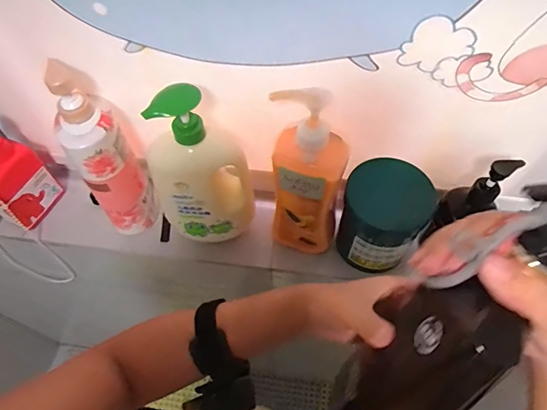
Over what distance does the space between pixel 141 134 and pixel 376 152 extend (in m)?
0.31

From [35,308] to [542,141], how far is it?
4.681 feet

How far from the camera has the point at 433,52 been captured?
0.38m

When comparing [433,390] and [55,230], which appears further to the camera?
[55,230]

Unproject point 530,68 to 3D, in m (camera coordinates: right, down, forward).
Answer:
(0.250, -0.132, 0.389)

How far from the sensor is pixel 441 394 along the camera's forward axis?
0.799 feet

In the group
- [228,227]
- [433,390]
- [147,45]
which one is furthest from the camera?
[228,227]

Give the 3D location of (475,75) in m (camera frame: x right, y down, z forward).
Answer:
(0.201, -0.129, 0.399)

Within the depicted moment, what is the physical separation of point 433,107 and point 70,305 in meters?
1.38

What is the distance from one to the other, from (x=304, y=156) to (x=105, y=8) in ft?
0.83

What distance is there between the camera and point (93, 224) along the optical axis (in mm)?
638

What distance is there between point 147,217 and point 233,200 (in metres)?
0.17

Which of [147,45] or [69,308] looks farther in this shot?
[69,308]

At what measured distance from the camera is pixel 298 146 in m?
0.45

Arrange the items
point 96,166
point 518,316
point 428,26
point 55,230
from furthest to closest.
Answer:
1. point 55,230
2. point 96,166
3. point 428,26
4. point 518,316

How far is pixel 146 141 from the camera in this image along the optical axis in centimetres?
54.6

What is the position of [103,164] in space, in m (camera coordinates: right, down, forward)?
(-0.211, -0.050, 0.496)

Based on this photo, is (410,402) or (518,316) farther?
(410,402)

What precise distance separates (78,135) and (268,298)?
29.0cm

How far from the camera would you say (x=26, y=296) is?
1.25m

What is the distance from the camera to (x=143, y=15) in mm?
399

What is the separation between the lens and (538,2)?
13.00 inches

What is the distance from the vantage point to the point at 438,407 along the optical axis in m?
0.25
